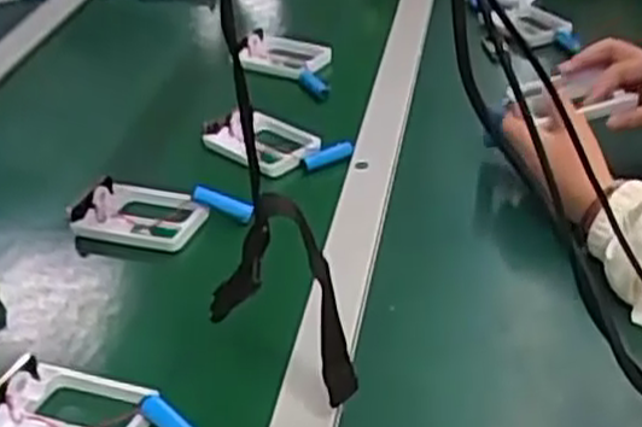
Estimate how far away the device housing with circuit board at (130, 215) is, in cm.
75.2
